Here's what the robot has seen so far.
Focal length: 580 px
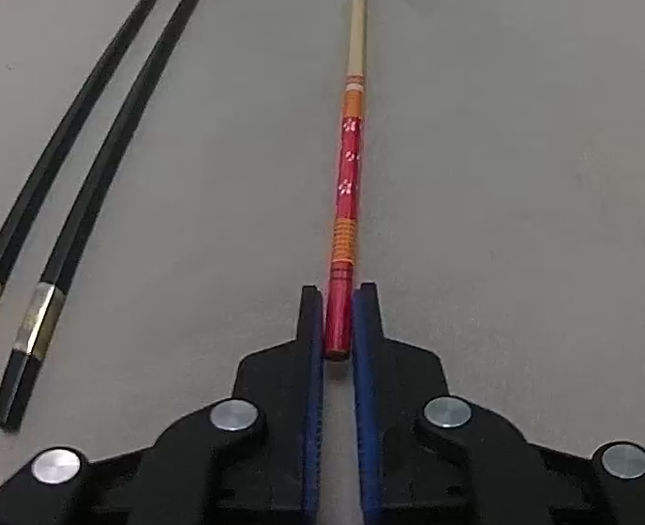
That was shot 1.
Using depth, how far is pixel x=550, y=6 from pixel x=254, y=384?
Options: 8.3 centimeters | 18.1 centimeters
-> 18.1 centimeters
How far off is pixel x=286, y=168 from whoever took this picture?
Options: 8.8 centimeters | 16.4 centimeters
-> 16.4 centimeters
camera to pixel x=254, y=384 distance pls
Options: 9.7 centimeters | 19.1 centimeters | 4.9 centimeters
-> 9.7 centimeters
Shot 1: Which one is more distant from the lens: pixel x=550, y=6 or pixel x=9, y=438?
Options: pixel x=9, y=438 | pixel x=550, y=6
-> pixel x=550, y=6
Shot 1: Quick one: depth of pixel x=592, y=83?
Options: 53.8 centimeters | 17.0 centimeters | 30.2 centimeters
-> 17.0 centimeters
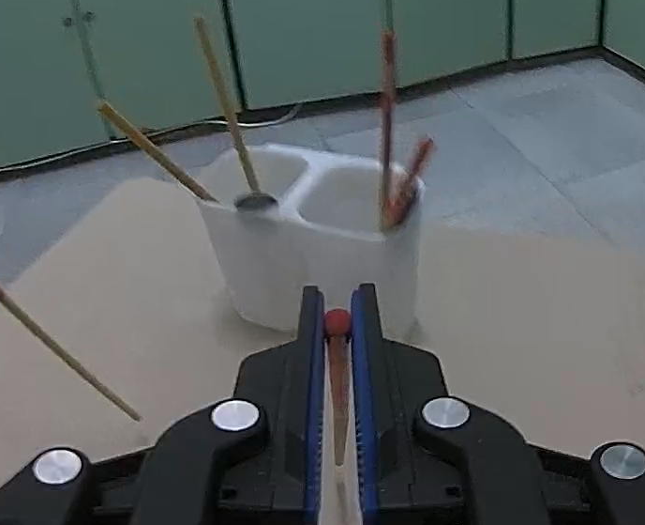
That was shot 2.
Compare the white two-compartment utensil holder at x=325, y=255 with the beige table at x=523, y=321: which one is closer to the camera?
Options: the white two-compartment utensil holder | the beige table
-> the white two-compartment utensil holder
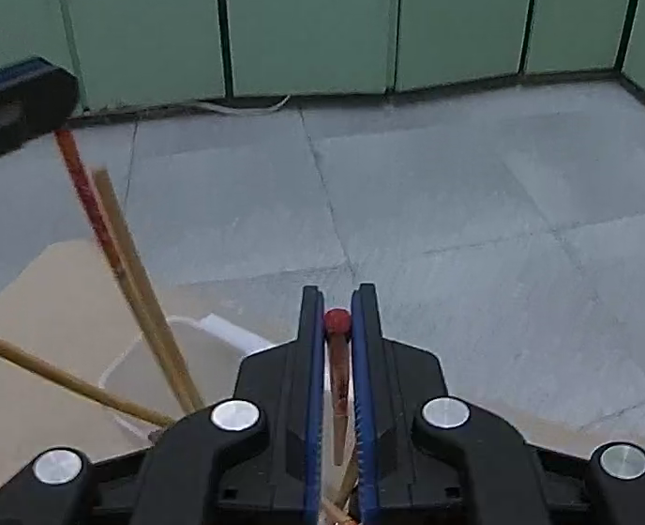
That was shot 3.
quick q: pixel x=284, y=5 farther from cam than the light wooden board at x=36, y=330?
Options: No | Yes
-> Yes
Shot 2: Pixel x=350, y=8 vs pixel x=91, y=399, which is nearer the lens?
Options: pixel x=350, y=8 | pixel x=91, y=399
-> pixel x=91, y=399
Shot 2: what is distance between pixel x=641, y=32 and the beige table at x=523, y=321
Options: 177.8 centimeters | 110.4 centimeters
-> 177.8 centimeters
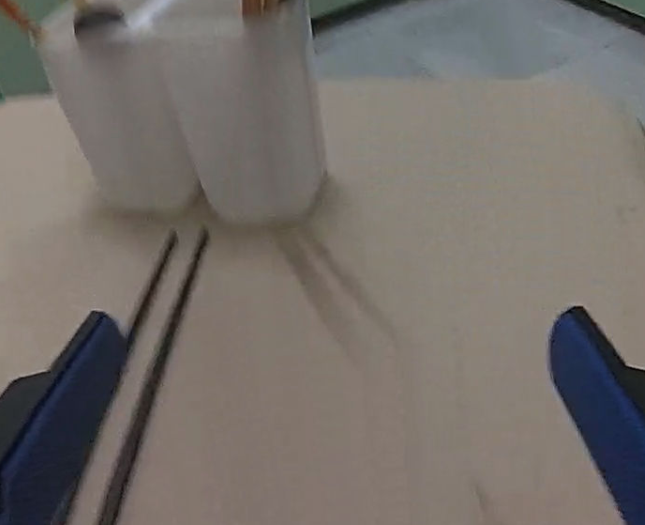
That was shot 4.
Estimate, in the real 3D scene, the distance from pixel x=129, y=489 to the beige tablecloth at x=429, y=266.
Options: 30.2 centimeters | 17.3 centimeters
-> 17.3 centimeters
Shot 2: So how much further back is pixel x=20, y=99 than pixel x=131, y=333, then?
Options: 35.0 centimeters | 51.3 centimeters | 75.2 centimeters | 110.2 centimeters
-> 110.2 centimeters
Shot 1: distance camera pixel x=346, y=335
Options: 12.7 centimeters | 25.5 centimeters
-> 12.7 centimeters
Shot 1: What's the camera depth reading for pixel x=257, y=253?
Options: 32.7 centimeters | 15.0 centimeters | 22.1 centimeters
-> 15.0 centimeters
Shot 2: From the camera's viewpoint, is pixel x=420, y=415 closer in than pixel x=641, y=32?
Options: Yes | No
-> Yes
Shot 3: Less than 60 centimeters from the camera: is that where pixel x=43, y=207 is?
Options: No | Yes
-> No
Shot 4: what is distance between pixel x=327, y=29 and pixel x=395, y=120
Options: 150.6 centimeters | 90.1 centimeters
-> 150.6 centimeters
